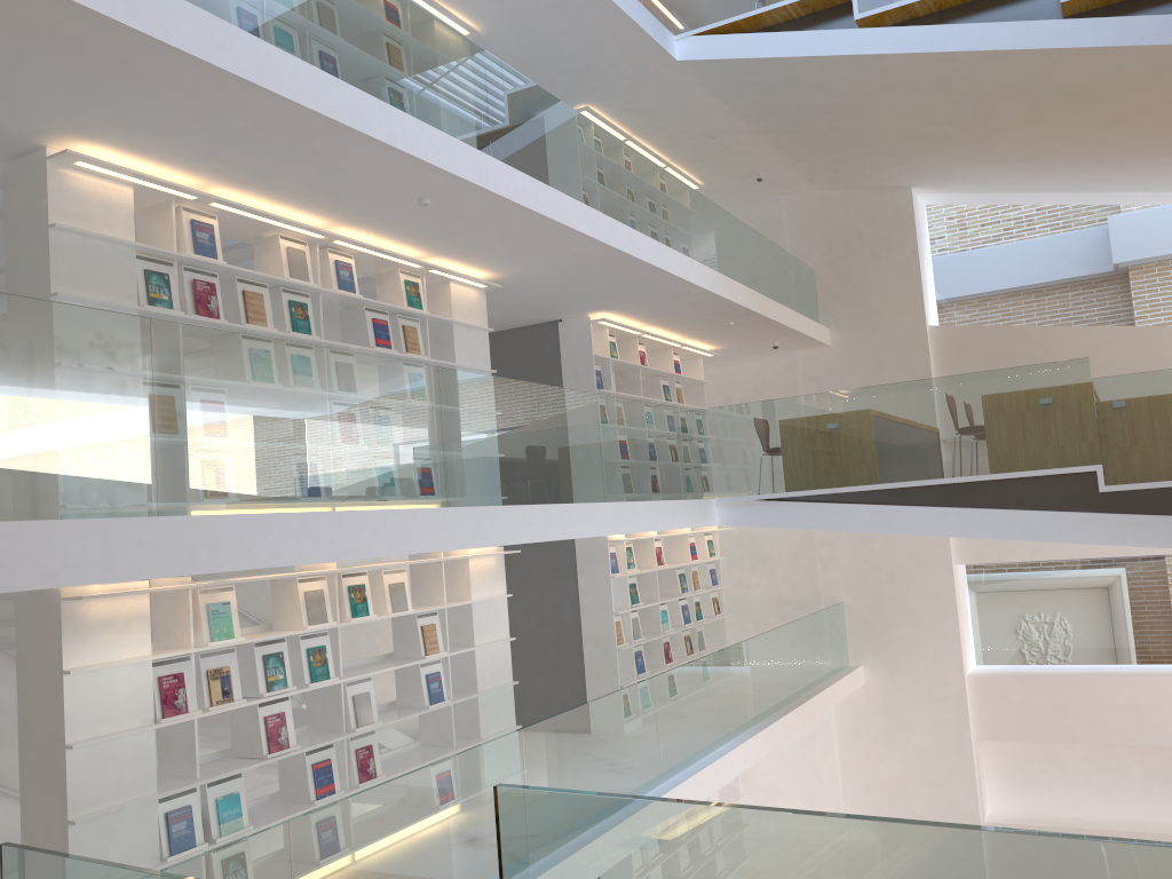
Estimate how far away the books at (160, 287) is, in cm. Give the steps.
Opposite edges: (155, 270), (160, 307)
Real span ≈ 19.2 cm
Span in the image = √((160 - 155)² + (307 - 270)²) = 37 px
Focal length ≈ 1010 px
Distance from the camera = focal length · real span / span in the image = 1010 · 19.2 / 37 = 524.1 cm
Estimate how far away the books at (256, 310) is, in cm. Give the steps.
Opposite edges: (253, 290), (258, 326)
Real span ≈ 20.4 cm
Span in the image = √((258 - 253)² + (326 - 290)²) = 36 px
Distance from the camera = focal length · real span / span in the image = 1010 · 20.4 / 36 = 572.3 cm
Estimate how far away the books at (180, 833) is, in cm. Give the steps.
Opposite edges: (178, 808), (184, 852)
Real span ≈ 21.9 cm
Span in the image = √((184 - 178)² + (852 - 808)²) = 44 px
Distance from the camera = focal length · real span / span in the image = 1010 · 21.9 / 44 = 502.7 cm
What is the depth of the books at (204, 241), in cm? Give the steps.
Opposite edges: (202, 220), (207, 257)
Real span ≈ 20.3 cm
Span in the image = √((207 - 202)² + (257 - 220)²) = 37 px
Distance from the camera = focal length · real span / span in the image = 1010 · 20.3 / 37 = 554.1 cm
